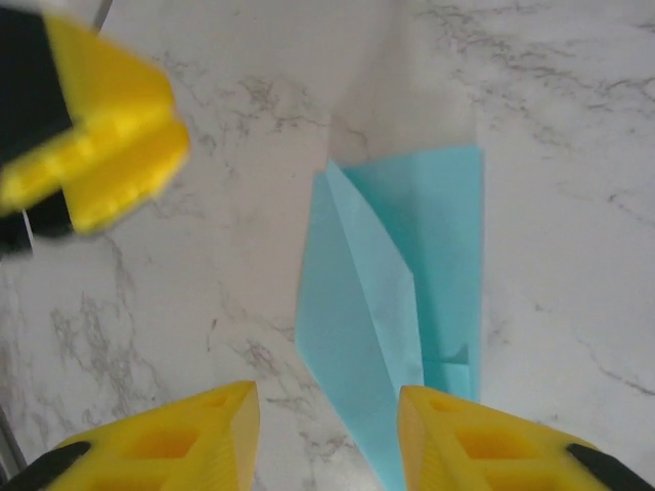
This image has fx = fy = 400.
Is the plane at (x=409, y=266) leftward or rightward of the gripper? Right
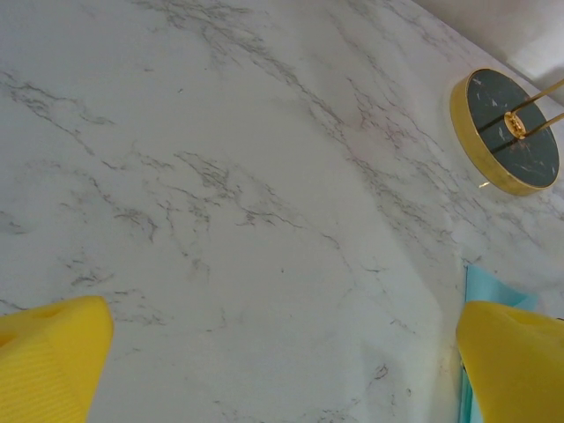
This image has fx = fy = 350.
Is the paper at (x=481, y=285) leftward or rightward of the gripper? Right
